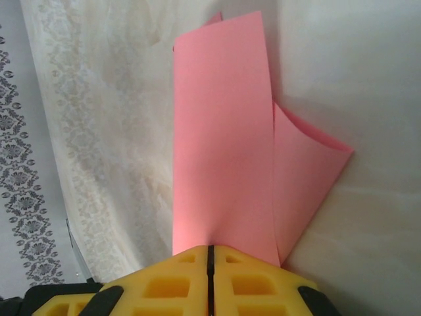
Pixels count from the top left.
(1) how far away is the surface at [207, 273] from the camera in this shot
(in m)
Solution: Approx. 0.070 m
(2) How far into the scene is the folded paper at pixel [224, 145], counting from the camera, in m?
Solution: Approx. 0.083 m
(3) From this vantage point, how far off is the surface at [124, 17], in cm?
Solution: Approx. 12.8 cm
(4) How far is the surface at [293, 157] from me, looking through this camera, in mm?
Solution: Approx. 66 mm
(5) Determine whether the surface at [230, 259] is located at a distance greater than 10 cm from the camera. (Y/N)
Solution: N
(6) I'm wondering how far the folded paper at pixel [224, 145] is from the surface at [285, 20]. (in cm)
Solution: Approx. 3.9 cm
